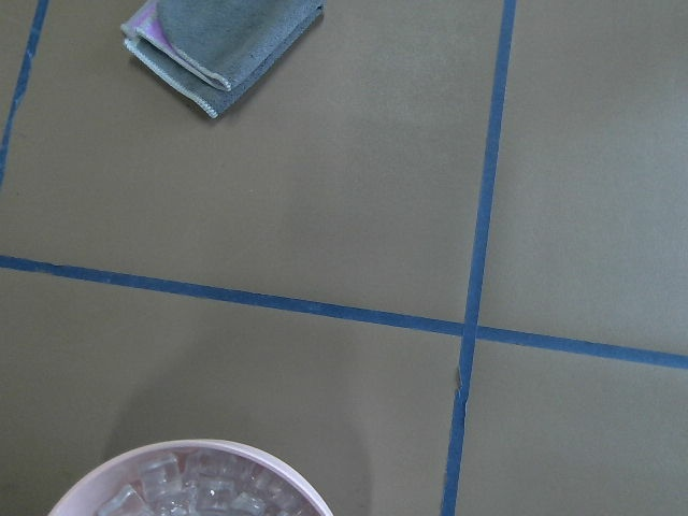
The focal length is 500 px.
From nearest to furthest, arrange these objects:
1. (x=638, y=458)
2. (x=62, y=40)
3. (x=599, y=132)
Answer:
(x=638, y=458), (x=599, y=132), (x=62, y=40)

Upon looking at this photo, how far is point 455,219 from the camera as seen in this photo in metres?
0.394

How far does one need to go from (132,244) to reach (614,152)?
1.291ft

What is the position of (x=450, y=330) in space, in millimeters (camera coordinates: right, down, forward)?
(81, 57, 382)

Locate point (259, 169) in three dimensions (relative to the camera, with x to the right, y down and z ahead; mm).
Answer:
(-70, -71, 407)

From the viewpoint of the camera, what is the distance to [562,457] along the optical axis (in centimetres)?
36.6

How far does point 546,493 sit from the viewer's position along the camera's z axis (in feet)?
1.192

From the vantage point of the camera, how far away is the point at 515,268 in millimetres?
386

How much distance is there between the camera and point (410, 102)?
1.340ft

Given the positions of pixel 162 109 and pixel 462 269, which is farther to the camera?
pixel 162 109

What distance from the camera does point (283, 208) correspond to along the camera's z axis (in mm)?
402

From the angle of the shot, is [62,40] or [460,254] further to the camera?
[62,40]

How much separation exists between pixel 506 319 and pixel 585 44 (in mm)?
236

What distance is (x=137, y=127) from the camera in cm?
41.8

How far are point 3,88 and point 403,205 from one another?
36.0cm

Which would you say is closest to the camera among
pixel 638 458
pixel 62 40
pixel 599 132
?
pixel 638 458

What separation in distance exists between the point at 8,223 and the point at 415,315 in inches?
13.54

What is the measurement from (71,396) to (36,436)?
41mm

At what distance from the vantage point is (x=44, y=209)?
412 mm

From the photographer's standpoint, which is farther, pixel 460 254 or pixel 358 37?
pixel 358 37

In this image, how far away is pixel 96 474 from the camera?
286mm

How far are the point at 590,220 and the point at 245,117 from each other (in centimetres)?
28.9

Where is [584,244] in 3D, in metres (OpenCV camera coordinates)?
(0.186, -0.009, 0.386)
